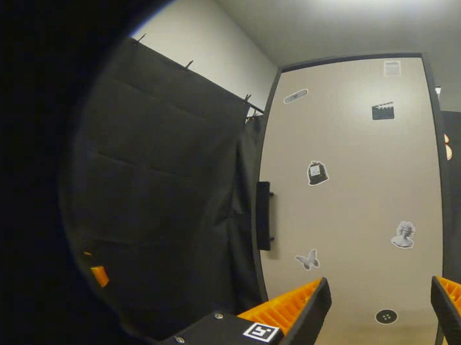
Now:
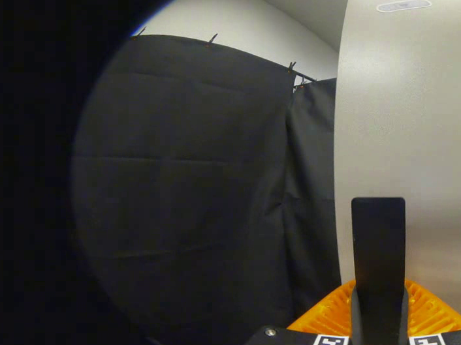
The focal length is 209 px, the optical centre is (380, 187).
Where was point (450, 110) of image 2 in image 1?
[300, 147]
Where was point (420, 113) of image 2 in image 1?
[288, 149]
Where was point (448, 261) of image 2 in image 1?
[297, 217]
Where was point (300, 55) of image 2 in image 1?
[256, 86]
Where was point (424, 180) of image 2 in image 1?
[286, 179]
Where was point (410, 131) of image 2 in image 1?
[283, 157]
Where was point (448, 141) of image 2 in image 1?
[298, 161]
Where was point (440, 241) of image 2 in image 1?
[292, 207]
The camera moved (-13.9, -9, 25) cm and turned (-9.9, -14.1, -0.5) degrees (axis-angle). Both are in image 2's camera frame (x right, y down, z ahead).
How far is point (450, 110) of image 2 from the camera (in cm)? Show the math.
In image 1: (300, 147)
Lens distortion: too large to triangulate
Estimated depth ≈ 19.1 cm
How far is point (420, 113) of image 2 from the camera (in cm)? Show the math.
In image 1: (288, 149)
Lens distortion: too large to triangulate
Estimated depth ≈ 20.0 cm
